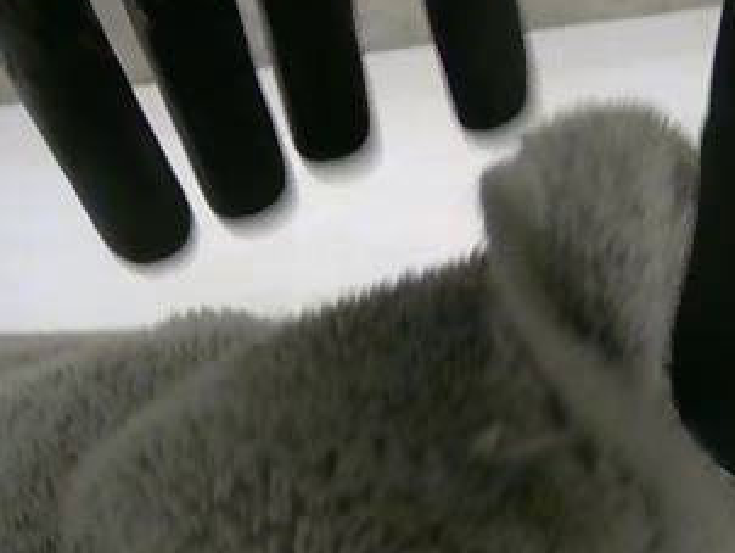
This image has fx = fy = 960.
Work out how far the point at x=707, y=32 is from the camera's viewpoint.
A) 39.9 cm B) 81.5 cm C) 19.5 cm D) 9.6 cm
B)

How do the point at x=607, y=98 and the point at x=64, y=320 compare, which is closer to the camera?
A) the point at x=607, y=98 B) the point at x=64, y=320
B)

What's the camera depth reading for the point at x=402, y=13?
A) 77.5 cm B) 46.9 cm C) 28.3 cm D) 17.1 cm
A)

How far does the camera sit from the point at x=229, y=242?
A) 50.8 cm B) 79.3 cm
A)

Give an estimate of the distance between the point at x=64, y=320 and the point at x=707, y=32.
A) 61.2 cm B) 28.4 cm
A)

